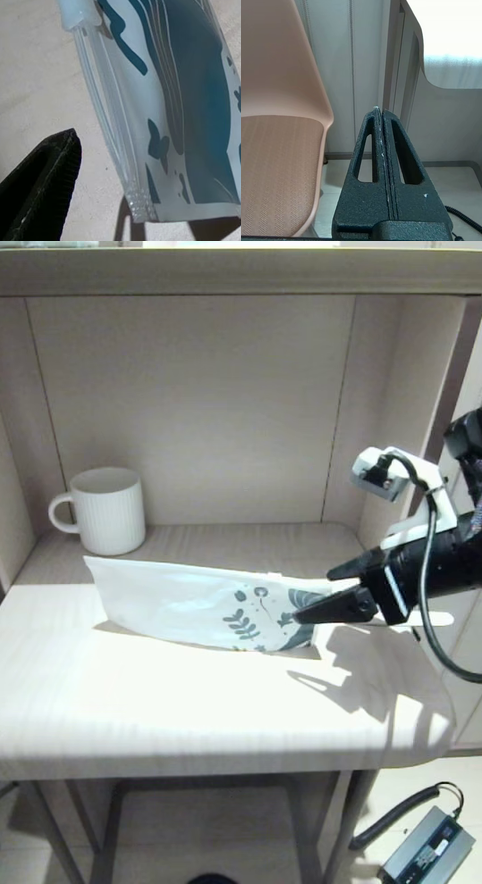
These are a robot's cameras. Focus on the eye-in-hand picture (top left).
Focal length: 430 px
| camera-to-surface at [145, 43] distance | 0.125m |
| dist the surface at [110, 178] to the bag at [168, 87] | 0.078m |
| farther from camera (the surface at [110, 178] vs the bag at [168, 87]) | the surface at [110, 178] |
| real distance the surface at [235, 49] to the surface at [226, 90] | 0.032m |
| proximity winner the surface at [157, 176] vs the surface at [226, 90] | the surface at [157, 176] |
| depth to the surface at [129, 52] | 0.118m |
